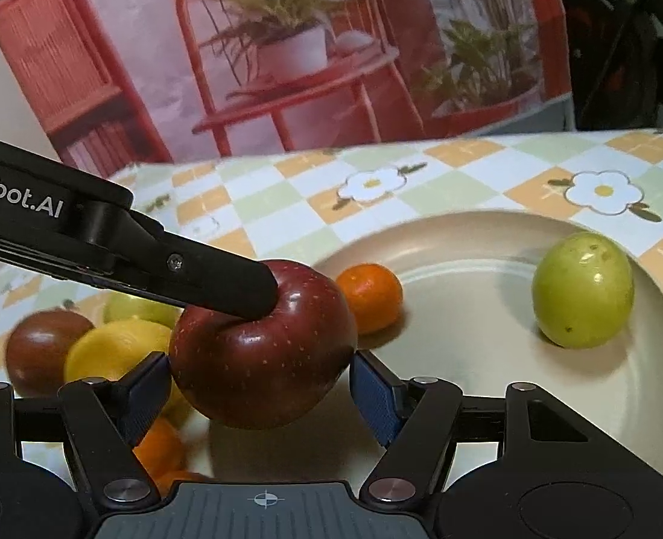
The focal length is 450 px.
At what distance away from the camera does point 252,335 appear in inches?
4.99

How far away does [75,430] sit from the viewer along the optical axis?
68 mm

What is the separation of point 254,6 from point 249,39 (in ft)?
0.222

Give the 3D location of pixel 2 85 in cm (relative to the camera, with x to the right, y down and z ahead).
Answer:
(-85.5, -49.2, 88.5)

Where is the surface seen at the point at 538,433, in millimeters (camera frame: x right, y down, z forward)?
(43, 33, 81)

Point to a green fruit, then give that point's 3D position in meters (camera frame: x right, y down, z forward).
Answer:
(583, 288), at (0.096, 0.008, 0.151)

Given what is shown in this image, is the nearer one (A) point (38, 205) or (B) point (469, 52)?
(A) point (38, 205)

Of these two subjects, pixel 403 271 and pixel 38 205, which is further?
pixel 403 271

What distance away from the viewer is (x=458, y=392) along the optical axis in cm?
9.6

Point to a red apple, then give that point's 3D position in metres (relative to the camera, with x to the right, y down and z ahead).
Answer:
(263, 349), at (-0.019, 0.023, 0.126)

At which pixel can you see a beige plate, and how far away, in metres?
[462, 253], 0.237 metres

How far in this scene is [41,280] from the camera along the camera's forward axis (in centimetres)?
40.9

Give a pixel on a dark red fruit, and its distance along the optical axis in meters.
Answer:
[46, 349], 0.212 meters

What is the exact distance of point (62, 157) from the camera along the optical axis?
30.38 inches

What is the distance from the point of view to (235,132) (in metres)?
0.874

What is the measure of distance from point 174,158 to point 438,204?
2.289ft

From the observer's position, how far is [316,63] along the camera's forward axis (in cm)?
84.4

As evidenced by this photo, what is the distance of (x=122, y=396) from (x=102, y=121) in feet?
2.763

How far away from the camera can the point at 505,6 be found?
879mm

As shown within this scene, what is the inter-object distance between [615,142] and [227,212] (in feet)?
1.118

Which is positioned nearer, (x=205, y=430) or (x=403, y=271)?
(x=205, y=430)
